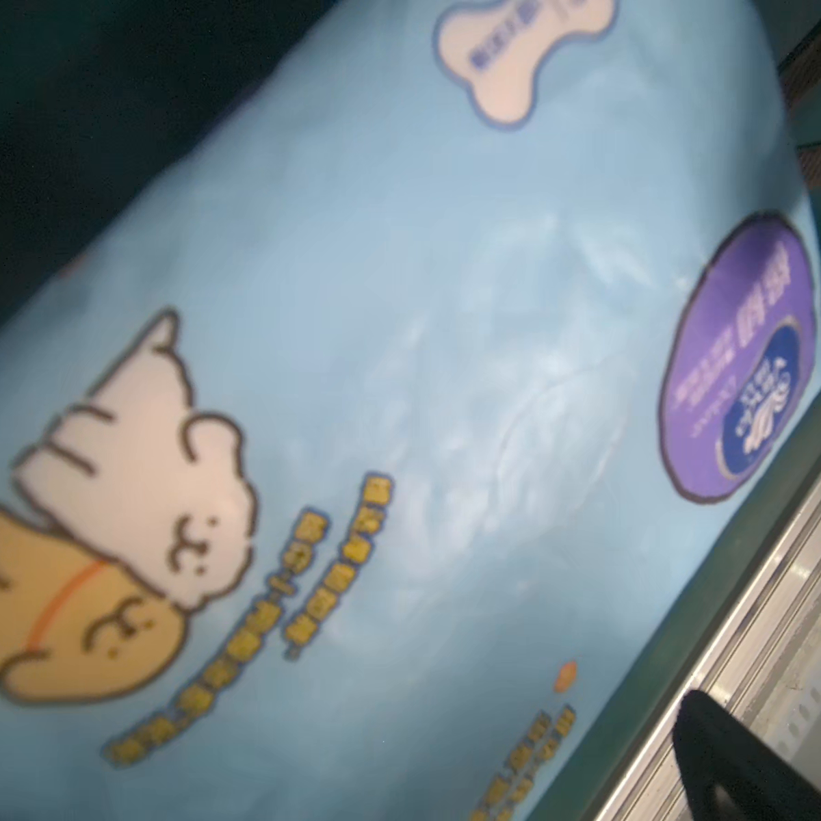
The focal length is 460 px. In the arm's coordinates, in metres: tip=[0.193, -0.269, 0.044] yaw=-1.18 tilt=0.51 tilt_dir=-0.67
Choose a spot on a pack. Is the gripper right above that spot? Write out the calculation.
Pack: at (363, 356)
Where the gripper would land: (391, 606)
Gap right in the image ≈ -0.021 m
Gap up in the image ≈ 0.067 m
Image right, in the arm's axes = (cos(yaw), sin(yaw)) = (cos(-1.18), sin(-1.18)) = (0.381, -0.925)
Image up, in the arm's axes = (-sin(yaw), cos(yaw)) = (0.925, 0.381)
Move = gap right × image right + gap up × image up = -0.021 × (0.381, -0.925) + 0.067 × (0.925, 0.381) = (0.054, 0.045) m
Target = tip + move = (0.193, -0.269) + (0.054, 0.045) = (0.247, -0.224) m
Distance to move = √(0.054² + 0.045²) = 0.070 m
Lined up (within 0.02 m)? 0.070 ≥ 0.02, so no
